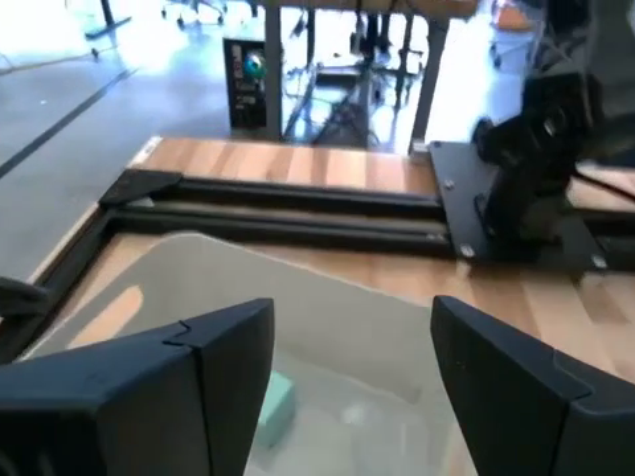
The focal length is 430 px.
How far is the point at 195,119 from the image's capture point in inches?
101.05

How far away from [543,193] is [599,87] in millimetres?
91

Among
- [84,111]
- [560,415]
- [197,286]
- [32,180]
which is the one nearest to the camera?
[560,415]

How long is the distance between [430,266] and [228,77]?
218.3 centimetres

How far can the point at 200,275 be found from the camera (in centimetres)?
28.2

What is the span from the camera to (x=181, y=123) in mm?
2511

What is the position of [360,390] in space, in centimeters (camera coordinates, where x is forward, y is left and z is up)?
(27.3, -2.7, -9.8)

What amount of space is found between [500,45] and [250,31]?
2.524 metres

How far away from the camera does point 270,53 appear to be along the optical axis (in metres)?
1.603

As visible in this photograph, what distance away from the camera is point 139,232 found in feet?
1.273

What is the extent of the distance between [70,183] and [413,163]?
6.417 ft

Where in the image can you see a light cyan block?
(275,402)

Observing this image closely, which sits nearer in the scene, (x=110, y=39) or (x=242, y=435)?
(x=242, y=435)

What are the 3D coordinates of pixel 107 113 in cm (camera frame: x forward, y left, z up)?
(258.6, 127.6, 76.0)

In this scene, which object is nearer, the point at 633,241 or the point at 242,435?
the point at 242,435

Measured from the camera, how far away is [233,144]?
0.531 meters

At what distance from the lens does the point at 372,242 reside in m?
0.380

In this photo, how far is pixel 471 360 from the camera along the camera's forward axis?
0.274 feet
